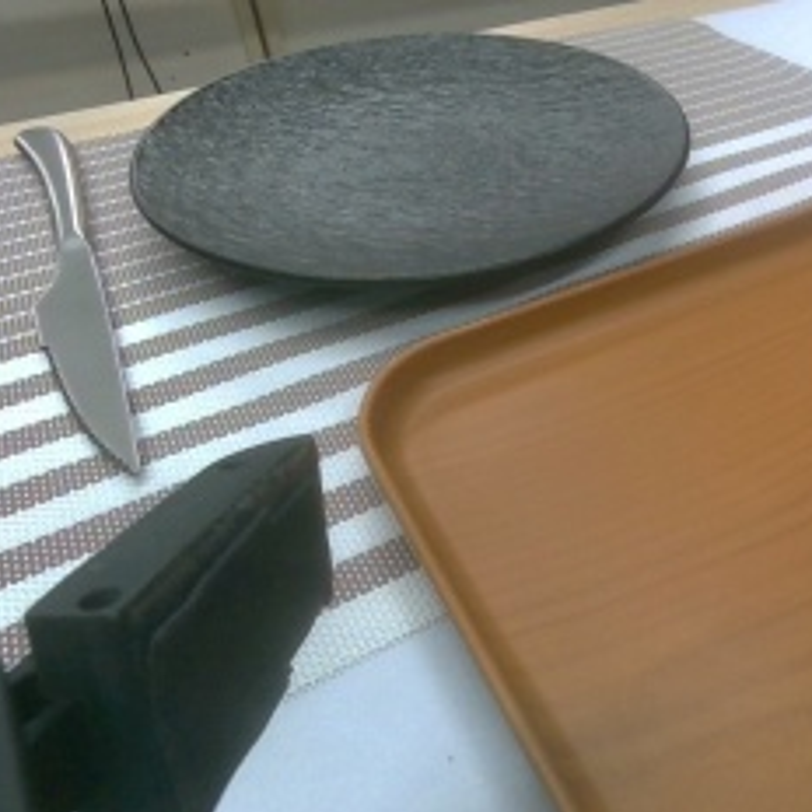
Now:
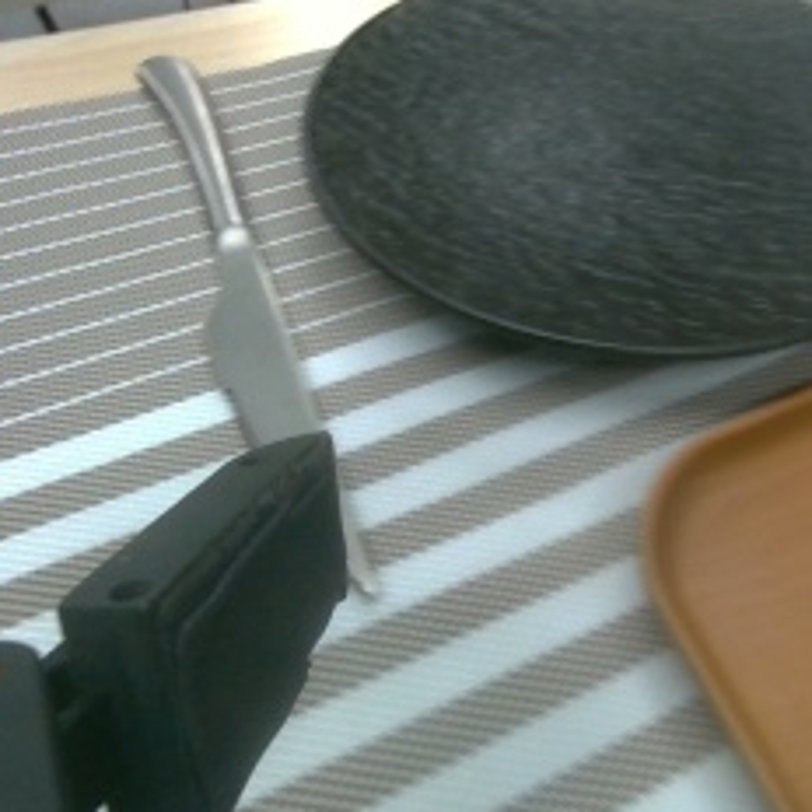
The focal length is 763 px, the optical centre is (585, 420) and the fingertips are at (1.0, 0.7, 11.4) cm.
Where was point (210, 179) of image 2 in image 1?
[61, 205]
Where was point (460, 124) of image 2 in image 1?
[269, 148]
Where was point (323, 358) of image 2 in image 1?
[137, 325]
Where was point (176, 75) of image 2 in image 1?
[49, 140]
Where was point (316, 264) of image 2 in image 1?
[146, 262]
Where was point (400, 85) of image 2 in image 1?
[221, 128]
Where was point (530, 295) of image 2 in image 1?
[315, 255]
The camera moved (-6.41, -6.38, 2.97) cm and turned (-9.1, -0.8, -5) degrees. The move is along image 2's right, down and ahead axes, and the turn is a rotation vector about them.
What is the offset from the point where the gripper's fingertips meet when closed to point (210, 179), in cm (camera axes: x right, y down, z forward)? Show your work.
In image 1: (61, 205)
Lens distortion: small
Corrected for the turn = (61, 205) rotated by (9.1, 0.8, 5) degrees = (70, 21)
Shift in y = 21 - 179 = -158 px
Pixels from centre = 21 - 420 = -399 px
Depth = (focal length * move down - pixels from centre * move ahead) / shift = (763 * (-6.38) - (-399) * 2.97) / (-158) = (-4867.94 - (-1185.03)) / (-158) = -3682.91 / (-158) = 23.3 cm
Right of the camera ~ -11.6 cm
Down from the camera ~ -7.4 cm
From the fingertips = (right, down, depth) - fingertips = (-11.6, -7.4, 23.3) - (1.0, 0.7, 11.4) = (-12.6, -8.1, 11.9) cm
Between the fingers? no
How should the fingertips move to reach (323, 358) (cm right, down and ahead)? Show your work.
In image 1: (137, 325)
Lens distortion: small
Corrected for the turn = (137, 325) rotated by (9.1, 0.8, 5) degrees = (150, 160)
Shift in y = 160 - 358 = -198 px
Pixels from centre = 160 - 420 = -260 px
Depth = (focal length * move down - pixels from centre * move ahead) / shift = (763 * (-6.38) - (-260) * 2.97) / (-198) = (-4867.94 - (-772.2)) / (-198) = -4095.74 / (-198) = 20.7 cm
Right of the camera = (x - centre x) * depth / focal length = (323 - 585) * 20.7 / 763 = -7.1 cm
Down from the camera = (y - centre y) * depth / focal length = (358 - 420) * 20.7 / 763 = -1.7 cm
From the fingertips = (right, down, depth) - fingertips = (-7.1, -1.7, 20.7) - (1.0, 0.7, 11.4) = (-8.1, -2.4, 9.3) cm
Between the fingers? no
